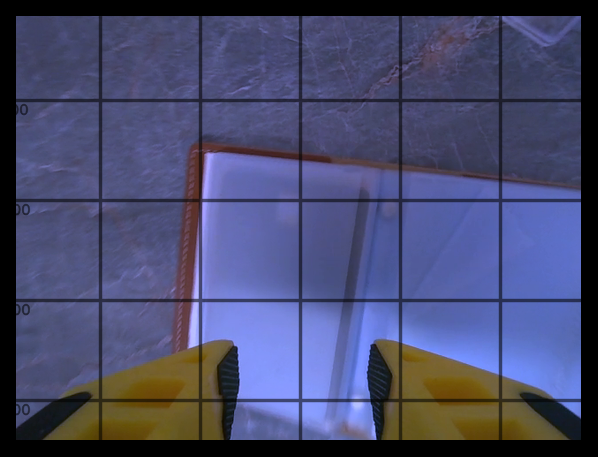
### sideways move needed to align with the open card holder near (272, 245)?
11 mm to the left

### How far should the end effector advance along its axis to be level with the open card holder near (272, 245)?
~41 mm

